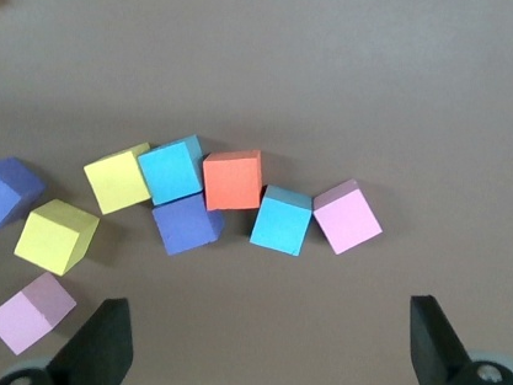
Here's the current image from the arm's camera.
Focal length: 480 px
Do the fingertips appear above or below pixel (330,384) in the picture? above
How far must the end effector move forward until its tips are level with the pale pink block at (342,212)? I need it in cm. 37.8 centimeters
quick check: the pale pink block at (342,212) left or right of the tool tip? right
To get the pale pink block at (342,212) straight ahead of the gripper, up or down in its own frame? down
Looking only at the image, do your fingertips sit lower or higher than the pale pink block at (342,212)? lower
